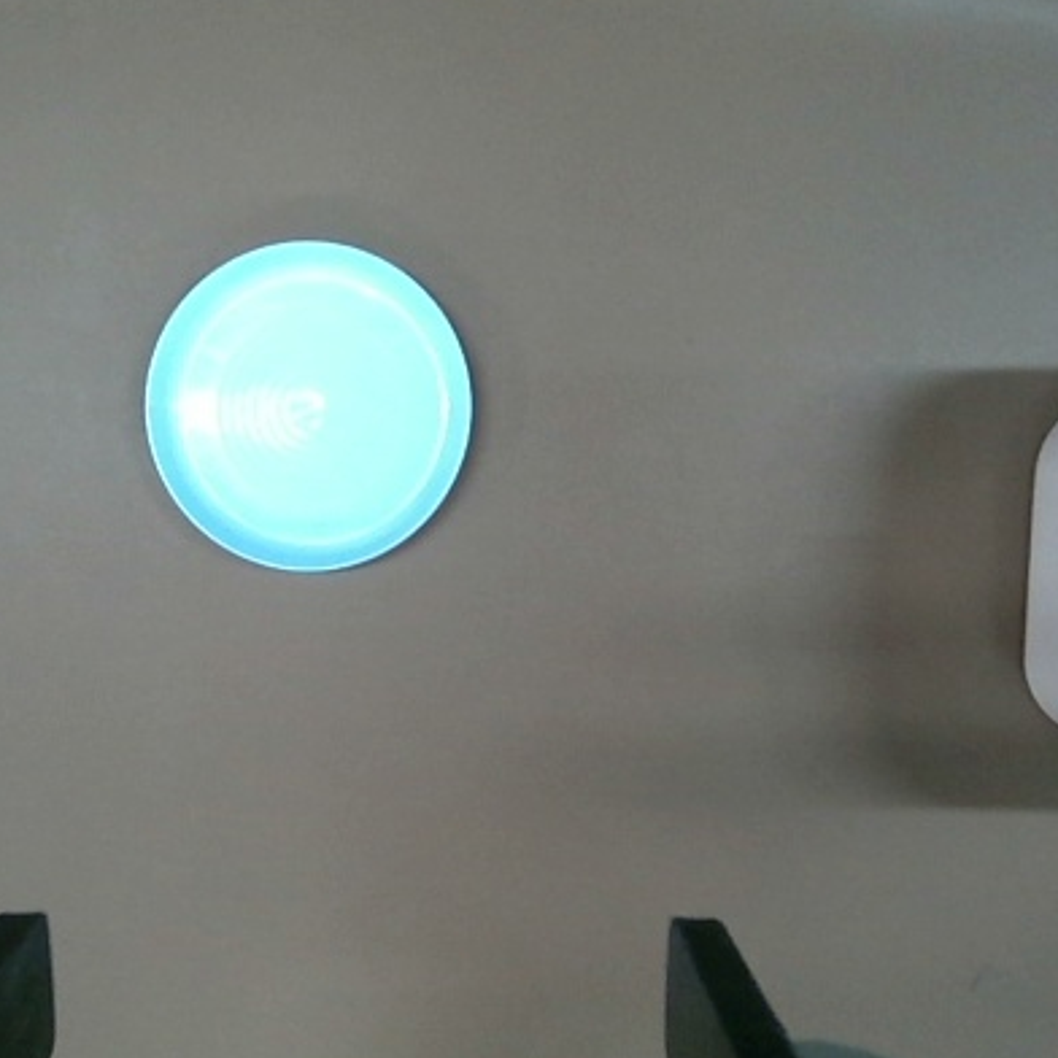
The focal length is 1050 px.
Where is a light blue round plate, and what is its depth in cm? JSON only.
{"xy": [311, 406], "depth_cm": 60.9}
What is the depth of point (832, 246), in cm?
60.0
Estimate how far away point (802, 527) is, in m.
0.61
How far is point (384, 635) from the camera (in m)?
0.62
